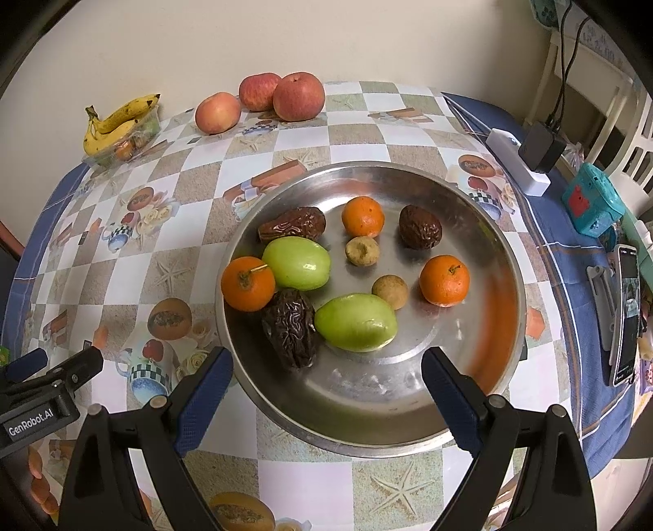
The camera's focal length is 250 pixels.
- If air were blown at the steel bowl at 482,229 from the photo's middle outward, which way would the steel bowl at 482,229 be pushed, right or left?
- Right
- In a vertically flipped version of this photo, is the steel bowl at 482,229 on the left or right?
- Right
